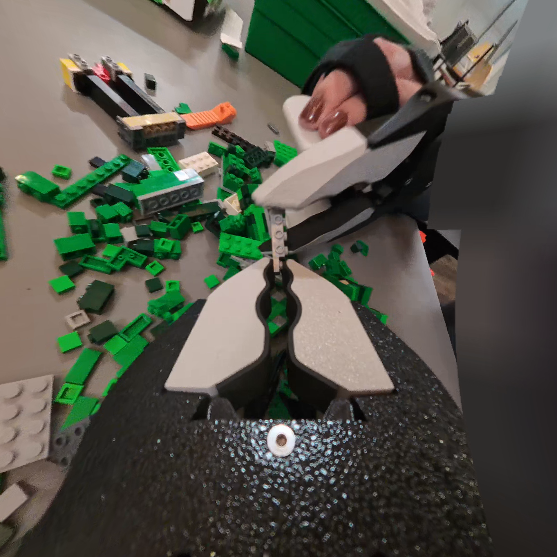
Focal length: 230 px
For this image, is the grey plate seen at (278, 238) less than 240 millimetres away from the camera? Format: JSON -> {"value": true}
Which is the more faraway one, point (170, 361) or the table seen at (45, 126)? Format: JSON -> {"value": "table seen at (45, 126)"}
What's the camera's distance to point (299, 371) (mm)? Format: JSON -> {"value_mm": 70}
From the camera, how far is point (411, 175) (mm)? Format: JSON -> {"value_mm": 147}
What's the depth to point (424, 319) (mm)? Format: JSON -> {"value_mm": 272}
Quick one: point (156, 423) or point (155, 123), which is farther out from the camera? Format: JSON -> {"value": "point (155, 123)"}
